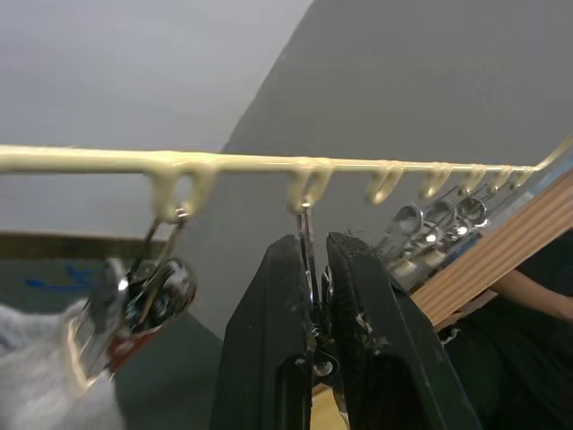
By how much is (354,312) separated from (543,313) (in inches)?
40.94

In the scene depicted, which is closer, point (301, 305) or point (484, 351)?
point (301, 305)

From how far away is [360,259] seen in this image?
80mm

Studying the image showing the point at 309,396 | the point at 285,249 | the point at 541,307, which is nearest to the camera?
the point at 309,396

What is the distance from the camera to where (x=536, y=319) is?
2.826 ft

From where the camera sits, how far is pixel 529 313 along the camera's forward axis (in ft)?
2.852

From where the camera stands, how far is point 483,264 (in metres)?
0.386

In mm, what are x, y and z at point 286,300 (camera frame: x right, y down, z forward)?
(1, 17, 70)

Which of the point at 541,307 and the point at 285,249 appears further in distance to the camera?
the point at 541,307

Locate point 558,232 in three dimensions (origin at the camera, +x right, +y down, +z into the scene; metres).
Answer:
(0.280, 0.016, 0.349)

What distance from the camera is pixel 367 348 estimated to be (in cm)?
6.0

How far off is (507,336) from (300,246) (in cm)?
101.0

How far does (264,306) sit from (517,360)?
104.5 centimetres

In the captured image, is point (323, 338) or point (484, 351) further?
point (484, 351)

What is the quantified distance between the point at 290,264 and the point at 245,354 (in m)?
0.024

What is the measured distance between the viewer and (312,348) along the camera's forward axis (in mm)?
62

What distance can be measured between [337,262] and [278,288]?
16 mm

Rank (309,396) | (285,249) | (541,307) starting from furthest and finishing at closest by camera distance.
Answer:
(541,307) > (285,249) > (309,396)

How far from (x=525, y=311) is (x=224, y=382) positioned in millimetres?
1048

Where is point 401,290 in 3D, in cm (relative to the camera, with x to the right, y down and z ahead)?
(2.5, 1.5, 7.3)

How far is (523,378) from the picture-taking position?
33.65 inches

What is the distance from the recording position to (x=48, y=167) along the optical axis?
63 millimetres

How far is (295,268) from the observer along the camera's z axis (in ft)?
0.259
